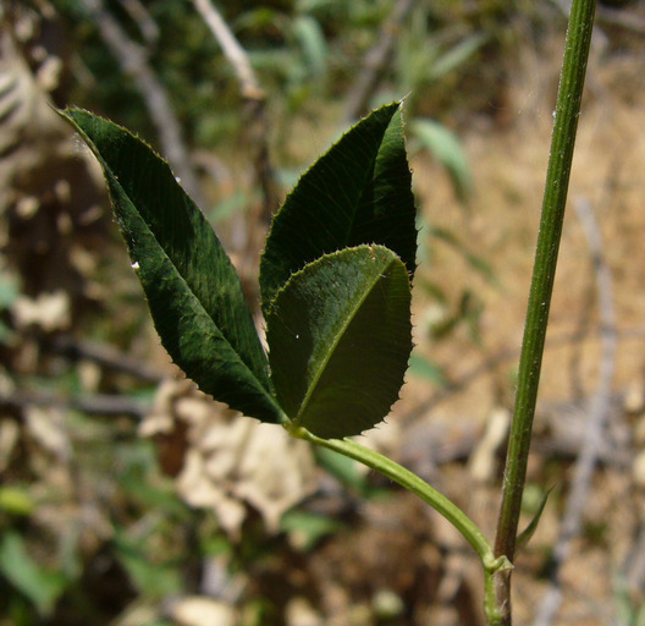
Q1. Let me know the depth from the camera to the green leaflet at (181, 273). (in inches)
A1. 3.0in

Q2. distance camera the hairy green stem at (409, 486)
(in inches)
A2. 3.0in

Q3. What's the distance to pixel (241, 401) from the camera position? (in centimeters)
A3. 7.9cm

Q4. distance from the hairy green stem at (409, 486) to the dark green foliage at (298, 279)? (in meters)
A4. 0.016m

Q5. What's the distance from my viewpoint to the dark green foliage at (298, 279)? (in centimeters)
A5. 7.4cm

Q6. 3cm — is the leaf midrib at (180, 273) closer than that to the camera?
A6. no

